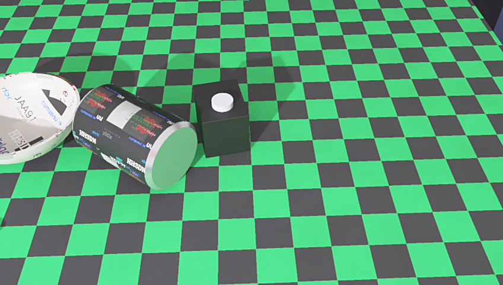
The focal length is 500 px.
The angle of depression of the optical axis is 45 deg.
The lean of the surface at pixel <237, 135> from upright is 0 deg.
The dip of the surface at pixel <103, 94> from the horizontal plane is 2 deg.
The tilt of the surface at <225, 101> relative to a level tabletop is 0 deg.
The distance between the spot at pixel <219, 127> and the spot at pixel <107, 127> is 11.0 centimetres.
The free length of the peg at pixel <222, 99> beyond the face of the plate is 0.7 centimetres.
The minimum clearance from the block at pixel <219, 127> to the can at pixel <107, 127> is 0.7 centimetres.
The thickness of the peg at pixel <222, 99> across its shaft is 2.2 centimetres.
